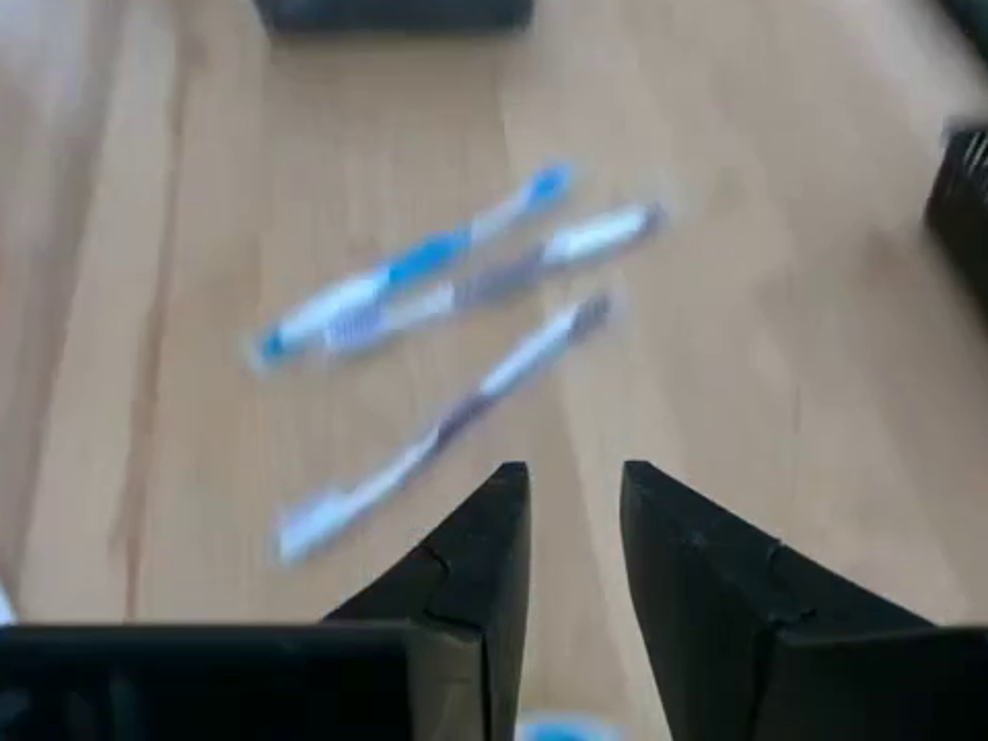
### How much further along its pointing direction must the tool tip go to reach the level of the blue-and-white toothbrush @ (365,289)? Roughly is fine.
23 centimetres

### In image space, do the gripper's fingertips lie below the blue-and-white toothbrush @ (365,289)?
yes

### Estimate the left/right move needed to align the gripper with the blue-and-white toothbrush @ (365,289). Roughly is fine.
left: 8 centimetres

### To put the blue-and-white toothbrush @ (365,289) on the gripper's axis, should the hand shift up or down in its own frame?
down

